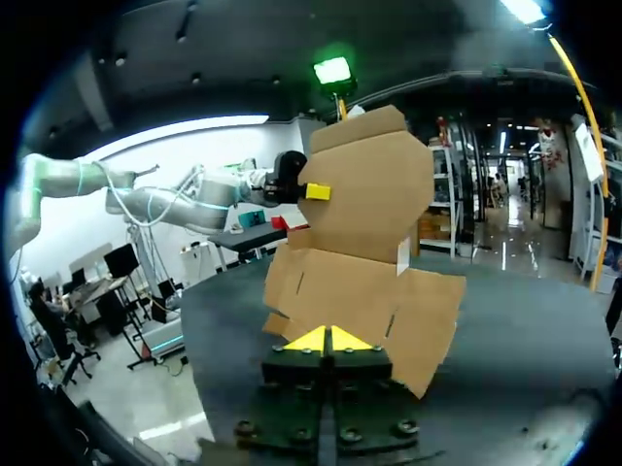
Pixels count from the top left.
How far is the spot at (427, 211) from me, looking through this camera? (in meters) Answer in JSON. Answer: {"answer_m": 2.54}
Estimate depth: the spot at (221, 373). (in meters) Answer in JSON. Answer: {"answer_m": 0.27}
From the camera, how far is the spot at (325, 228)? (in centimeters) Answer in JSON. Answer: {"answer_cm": 35}
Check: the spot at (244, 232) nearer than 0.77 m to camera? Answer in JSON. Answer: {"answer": false}
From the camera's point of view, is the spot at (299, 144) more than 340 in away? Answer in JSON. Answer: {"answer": false}
